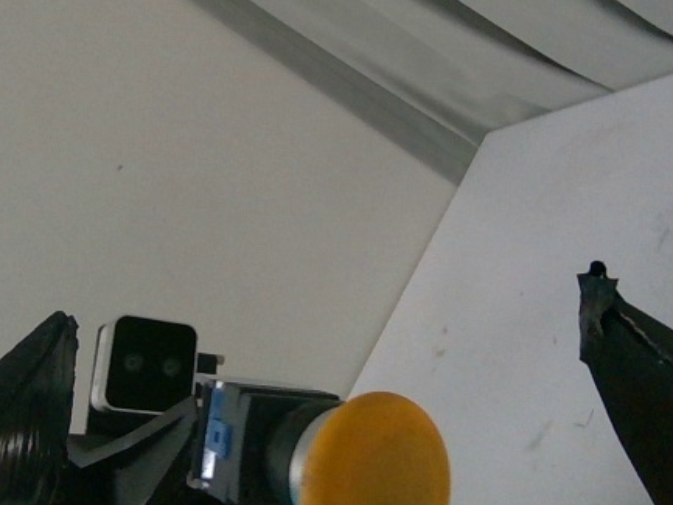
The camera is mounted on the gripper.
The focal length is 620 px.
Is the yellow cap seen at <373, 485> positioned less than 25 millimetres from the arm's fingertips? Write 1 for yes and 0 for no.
0
